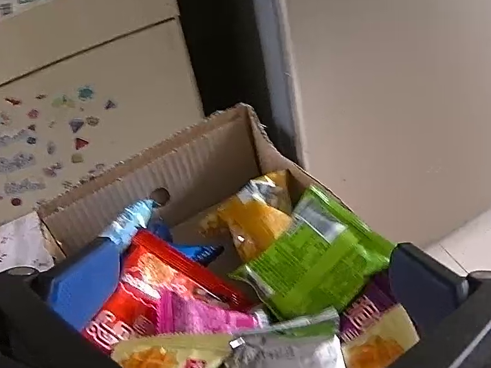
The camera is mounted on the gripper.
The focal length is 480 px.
width (the green packet near 320,263):
8 cm
the green packet near 320,263 camera depth:
28 cm
